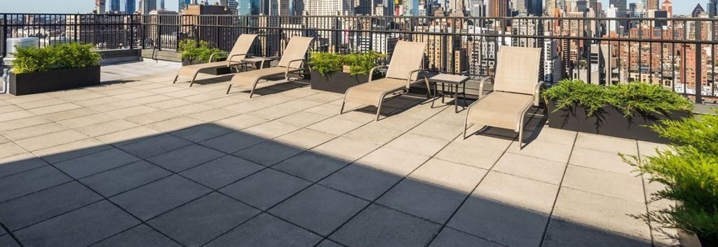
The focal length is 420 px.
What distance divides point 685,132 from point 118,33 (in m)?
16.7

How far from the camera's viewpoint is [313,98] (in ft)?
27.6

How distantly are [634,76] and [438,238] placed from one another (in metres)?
6.61

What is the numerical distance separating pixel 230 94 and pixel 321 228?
636 centimetres

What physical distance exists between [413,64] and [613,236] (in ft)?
17.2

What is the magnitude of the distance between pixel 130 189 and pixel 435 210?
8.81 feet

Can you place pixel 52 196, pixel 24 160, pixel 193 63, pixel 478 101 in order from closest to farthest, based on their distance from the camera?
pixel 52 196 < pixel 24 160 < pixel 478 101 < pixel 193 63

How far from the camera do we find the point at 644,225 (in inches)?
124

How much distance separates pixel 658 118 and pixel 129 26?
630 inches

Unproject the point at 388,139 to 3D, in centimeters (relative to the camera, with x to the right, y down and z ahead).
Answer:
(39, 21, 549)

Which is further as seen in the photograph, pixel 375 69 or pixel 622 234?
pixel 375 69

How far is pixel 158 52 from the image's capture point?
14.6m

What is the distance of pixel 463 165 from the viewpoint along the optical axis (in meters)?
4.49

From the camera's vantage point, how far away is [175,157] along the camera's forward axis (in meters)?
4.68

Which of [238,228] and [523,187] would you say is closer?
[238,228]

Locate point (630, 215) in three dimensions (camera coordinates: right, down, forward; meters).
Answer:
(2.09, 0.70, 3.24)

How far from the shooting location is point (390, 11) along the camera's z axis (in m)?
34.1

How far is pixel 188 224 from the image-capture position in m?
3.13

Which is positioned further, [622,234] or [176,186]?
[176,186]

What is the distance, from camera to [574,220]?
323 centimetres

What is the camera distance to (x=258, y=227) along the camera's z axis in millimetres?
3092

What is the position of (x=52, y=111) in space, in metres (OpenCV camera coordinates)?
(-5.11, -0.19, 7.05)

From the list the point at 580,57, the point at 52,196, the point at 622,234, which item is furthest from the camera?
the point at 580,57
